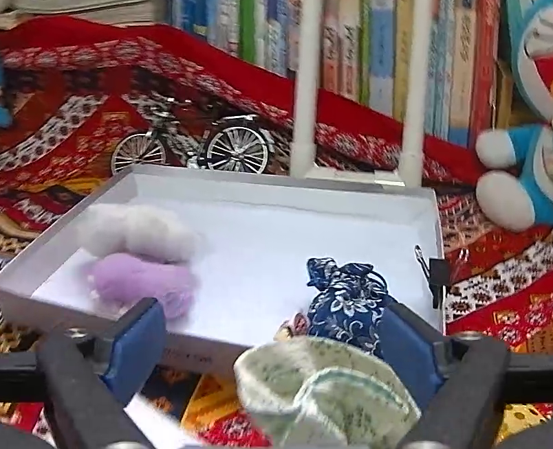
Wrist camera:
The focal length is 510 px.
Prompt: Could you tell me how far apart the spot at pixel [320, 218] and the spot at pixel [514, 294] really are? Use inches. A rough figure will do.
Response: Just about 7in.

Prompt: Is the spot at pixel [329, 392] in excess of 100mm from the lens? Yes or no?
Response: yes

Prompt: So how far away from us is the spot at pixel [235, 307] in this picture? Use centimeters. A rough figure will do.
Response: Around 35cm.

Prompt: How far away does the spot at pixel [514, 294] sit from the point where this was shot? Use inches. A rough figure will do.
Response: I'd estimate 14in.

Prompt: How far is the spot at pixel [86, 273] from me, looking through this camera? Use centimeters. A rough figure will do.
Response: Estimated at 38cm.

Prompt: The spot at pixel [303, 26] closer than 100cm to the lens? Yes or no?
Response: yes

